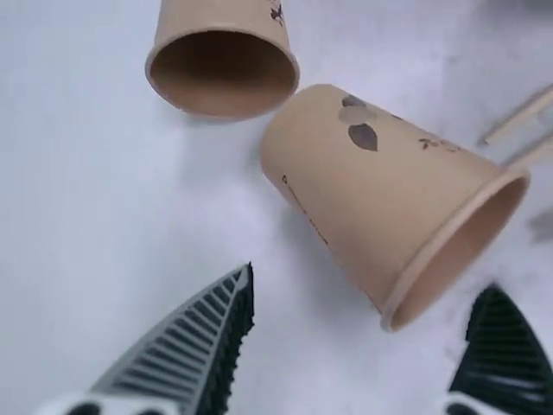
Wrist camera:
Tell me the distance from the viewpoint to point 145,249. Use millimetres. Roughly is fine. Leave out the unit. 242
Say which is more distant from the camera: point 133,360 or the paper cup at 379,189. paper cup at 379,189
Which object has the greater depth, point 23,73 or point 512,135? point 23,73
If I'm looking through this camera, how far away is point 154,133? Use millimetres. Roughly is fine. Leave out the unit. 243
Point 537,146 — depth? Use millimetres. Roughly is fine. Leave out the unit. 164
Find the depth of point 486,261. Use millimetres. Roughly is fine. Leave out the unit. 173
